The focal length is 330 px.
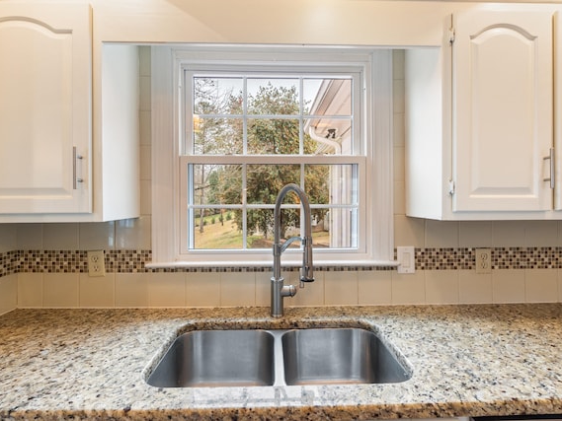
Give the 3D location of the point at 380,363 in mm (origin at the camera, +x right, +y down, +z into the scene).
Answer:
(363, 558, 1206)

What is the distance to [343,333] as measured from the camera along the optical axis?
1.31 metres

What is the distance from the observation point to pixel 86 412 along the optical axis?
74 cm

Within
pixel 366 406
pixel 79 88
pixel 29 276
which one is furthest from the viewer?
pixel 29 276

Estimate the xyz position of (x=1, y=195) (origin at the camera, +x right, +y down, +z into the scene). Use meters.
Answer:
(-0.93, -0.05, 1.09)

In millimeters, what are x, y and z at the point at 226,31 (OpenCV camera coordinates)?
(-192, -635, 1164)

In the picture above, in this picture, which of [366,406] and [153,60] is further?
[153,60]

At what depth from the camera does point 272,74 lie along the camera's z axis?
5.21 ft

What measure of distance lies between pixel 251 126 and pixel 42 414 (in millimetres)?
1283

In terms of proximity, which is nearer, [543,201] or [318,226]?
[543,201]

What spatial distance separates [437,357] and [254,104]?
1.29 metres

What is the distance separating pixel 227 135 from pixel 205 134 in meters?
0.10

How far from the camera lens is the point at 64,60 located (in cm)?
110

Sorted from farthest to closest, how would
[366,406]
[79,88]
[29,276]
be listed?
[29,276] > [79,88] > [366,406]

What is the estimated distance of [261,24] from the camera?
117cm

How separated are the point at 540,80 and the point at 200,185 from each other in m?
1.41

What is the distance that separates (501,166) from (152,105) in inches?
55.5

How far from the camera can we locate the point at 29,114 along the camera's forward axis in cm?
109

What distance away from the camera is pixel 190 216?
1.55 meters

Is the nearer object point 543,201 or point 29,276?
point 543,201

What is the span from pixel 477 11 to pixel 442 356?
3.88ft

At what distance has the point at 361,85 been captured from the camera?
158 cm

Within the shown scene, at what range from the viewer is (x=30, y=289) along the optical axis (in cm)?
144
